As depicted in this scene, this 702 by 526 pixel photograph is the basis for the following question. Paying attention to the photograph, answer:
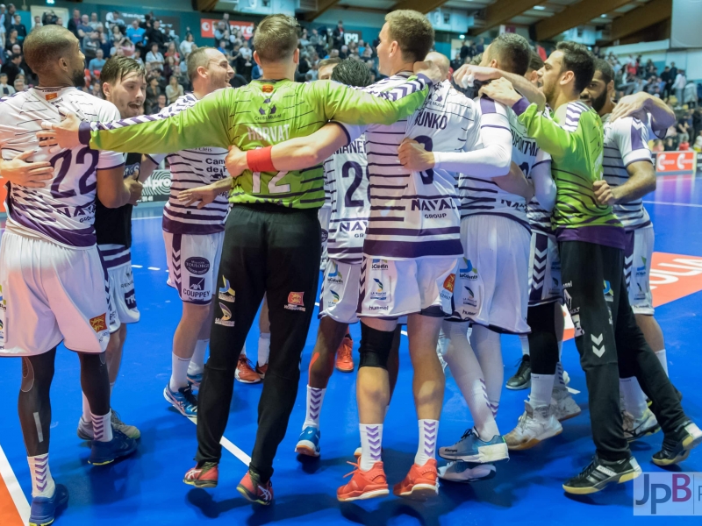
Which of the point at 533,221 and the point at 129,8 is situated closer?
the point at 533,221

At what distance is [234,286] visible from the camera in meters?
3.21

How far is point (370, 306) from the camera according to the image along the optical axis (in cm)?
332

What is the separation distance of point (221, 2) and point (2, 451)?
25828mm

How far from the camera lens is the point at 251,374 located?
17.1 feet

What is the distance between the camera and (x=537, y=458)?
3.98m

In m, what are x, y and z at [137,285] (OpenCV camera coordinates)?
(-2.75, 0.29, 8.31)

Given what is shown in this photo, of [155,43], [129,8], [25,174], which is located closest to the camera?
[25,174]

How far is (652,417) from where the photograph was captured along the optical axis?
4.19 meters

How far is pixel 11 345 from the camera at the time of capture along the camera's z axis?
3.19 meters

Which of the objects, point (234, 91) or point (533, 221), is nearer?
point (234, 91)

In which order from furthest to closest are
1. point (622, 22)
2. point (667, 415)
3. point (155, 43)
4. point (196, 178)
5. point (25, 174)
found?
point (622, 22) → point (155, 43) → point (196, 178) → point (667, 415) → point (25, 174)

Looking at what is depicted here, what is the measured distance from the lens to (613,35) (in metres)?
39.8

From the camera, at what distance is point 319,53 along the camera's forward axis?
26064mm

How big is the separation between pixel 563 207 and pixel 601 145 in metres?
0.43

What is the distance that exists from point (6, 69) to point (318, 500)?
18.1 m

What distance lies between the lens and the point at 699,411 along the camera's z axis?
14.8ft

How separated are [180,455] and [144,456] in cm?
22

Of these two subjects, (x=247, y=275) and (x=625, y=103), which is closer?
(x=247, y=275)

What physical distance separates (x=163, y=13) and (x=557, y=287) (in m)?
26.2

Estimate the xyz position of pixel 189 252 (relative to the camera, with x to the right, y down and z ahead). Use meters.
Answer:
(-1.13, -0.08, 4.53)

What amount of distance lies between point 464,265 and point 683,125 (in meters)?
29.9

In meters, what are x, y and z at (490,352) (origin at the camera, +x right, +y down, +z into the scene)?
(0.81, 0.52, 3.86)
